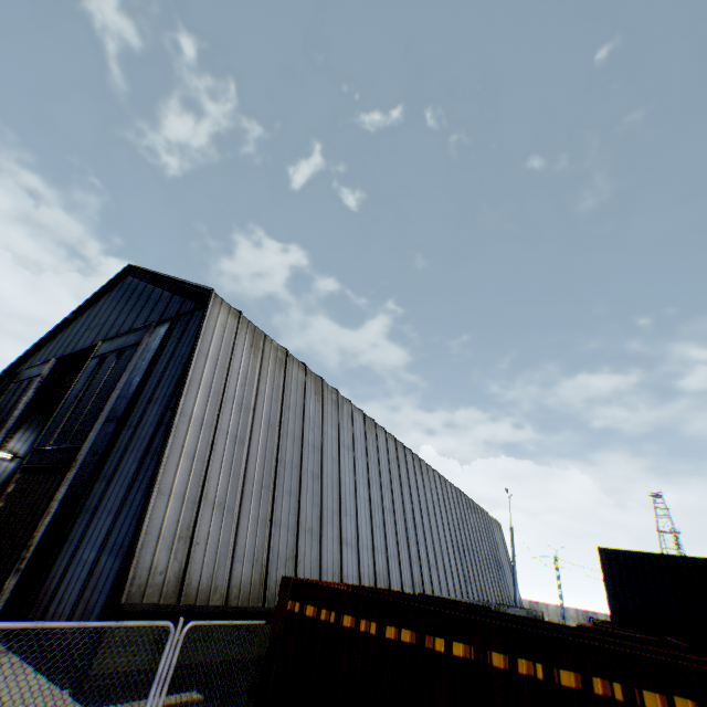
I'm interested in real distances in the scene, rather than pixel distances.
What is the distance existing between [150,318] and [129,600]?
470 inches

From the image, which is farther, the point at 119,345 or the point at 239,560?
the point at 119,345

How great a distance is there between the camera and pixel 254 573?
1057 cm

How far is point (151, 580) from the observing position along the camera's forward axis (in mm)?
8094

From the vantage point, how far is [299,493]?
44.4ft

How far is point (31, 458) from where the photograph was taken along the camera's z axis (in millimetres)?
14453

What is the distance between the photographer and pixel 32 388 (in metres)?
19.8

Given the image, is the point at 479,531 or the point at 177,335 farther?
the point at 479,531

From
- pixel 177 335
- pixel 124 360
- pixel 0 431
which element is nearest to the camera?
pixel 177 335

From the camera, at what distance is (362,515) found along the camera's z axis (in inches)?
674

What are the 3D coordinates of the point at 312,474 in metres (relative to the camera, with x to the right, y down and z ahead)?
(-1.73, 5.04, 14.73)

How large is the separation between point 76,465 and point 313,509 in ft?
27.7

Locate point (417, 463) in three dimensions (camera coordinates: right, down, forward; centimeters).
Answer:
(475, 823, 2645)

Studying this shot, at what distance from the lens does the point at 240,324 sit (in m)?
13.9

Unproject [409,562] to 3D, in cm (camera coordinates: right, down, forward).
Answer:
(310, 1163, 1964)

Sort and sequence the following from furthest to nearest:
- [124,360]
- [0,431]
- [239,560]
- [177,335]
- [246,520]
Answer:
[0,431] > [124,360] > [177,335] > [246,520] > [239,560]

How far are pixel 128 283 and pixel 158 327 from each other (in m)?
8.71

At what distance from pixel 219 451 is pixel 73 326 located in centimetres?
1890

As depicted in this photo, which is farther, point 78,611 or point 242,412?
point 242,412

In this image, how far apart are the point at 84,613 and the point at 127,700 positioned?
96.1 inches

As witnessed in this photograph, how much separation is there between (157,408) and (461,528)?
27899 millimetres

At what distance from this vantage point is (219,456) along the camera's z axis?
10.9m

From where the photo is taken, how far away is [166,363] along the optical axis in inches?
510
